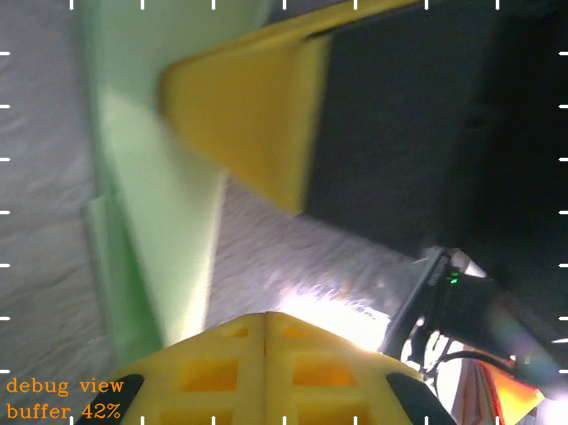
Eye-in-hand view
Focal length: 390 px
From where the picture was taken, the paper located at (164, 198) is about 10.3cm away.
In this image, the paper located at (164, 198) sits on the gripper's left.
